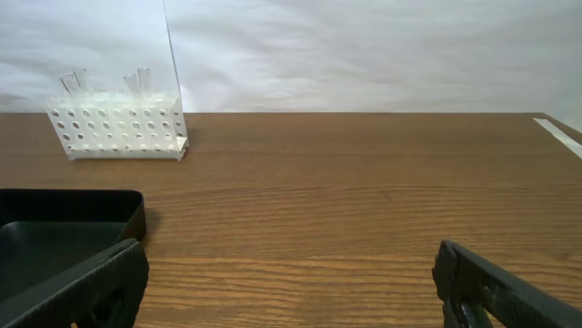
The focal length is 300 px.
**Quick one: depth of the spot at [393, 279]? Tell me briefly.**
The spot at [393, 279] lies at roughly 11.5 inches from the camera.

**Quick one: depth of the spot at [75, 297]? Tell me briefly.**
The spot at [75, 297] lies at roughly 2.7 inches from the camera.

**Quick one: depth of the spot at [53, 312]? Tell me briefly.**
The spot at [53, 312] lies at roughly 2.5 inches from the camera.

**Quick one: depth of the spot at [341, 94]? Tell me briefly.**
The spot at [341, 94] lies at roughly 24.0 inches from the camera.

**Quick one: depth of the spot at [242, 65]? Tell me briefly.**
The spot at [242, 65] lies at roughly 22.9 inches from the camera.

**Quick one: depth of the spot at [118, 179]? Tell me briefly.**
The spot at [118, 179] lies at roughly 16.9 inches from the camera.

